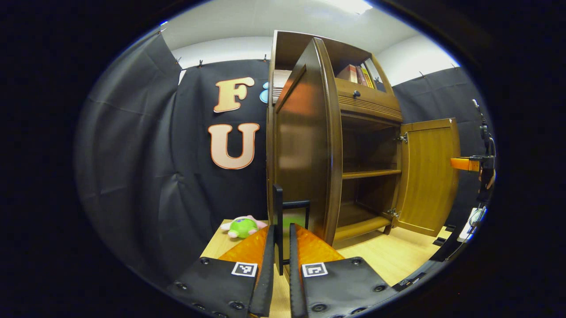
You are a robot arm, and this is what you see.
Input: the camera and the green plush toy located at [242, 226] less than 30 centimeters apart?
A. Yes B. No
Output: B.
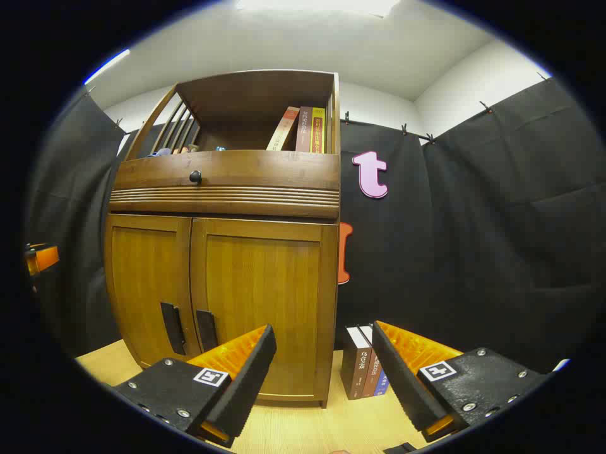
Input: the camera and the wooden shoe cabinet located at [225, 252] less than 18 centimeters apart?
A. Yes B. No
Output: B.
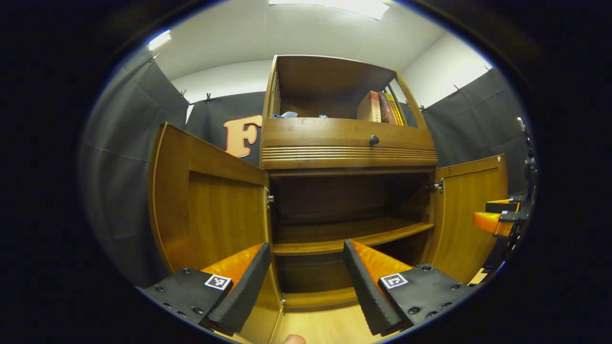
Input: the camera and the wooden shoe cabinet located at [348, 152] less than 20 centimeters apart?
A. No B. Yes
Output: A.
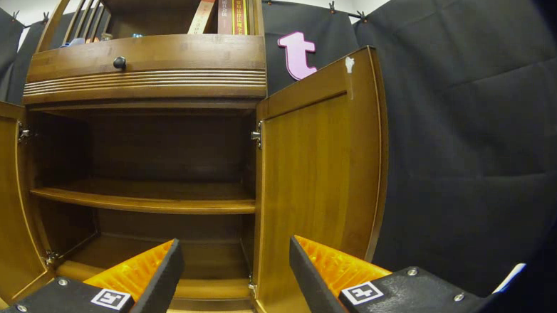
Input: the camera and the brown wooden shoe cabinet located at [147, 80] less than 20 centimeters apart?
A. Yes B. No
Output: B.
